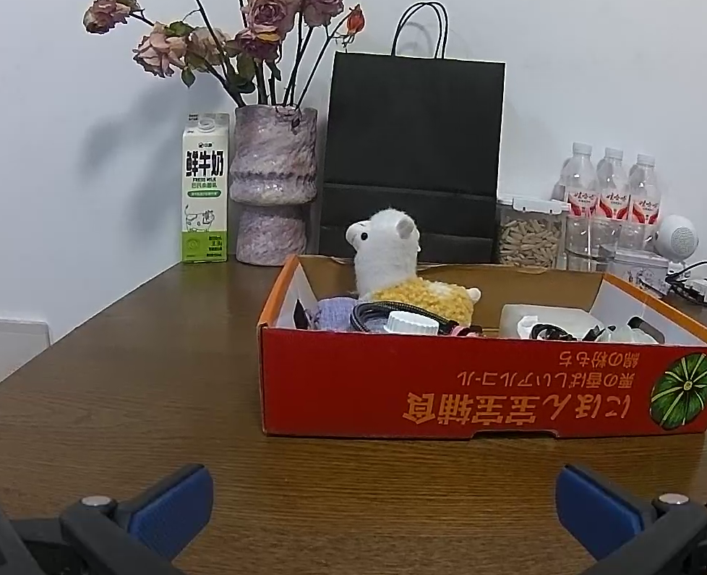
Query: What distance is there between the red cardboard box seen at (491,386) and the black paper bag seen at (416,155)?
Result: 51.7 cm.
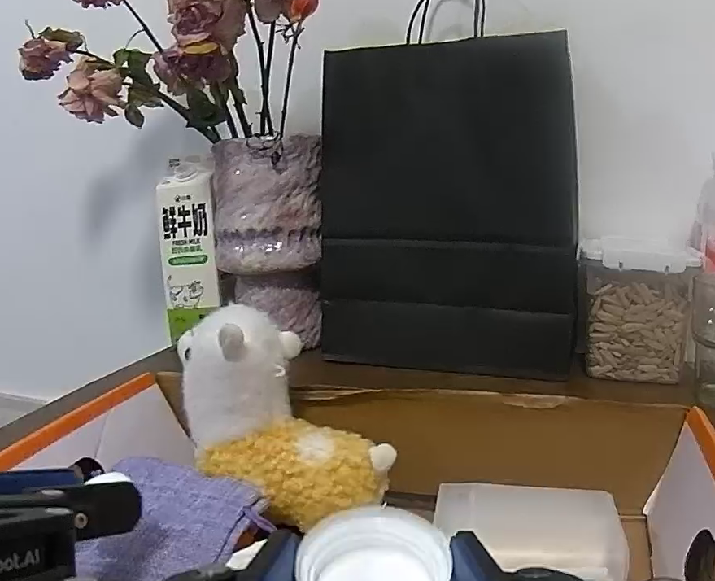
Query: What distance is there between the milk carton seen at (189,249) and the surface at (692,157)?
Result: 58.0 cm.
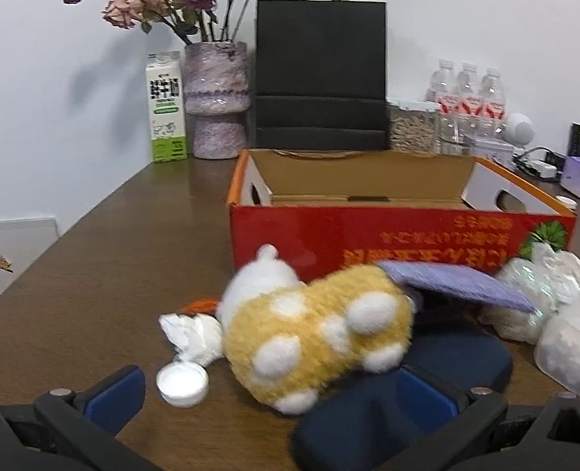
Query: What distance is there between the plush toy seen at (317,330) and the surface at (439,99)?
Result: 75.6 cm.
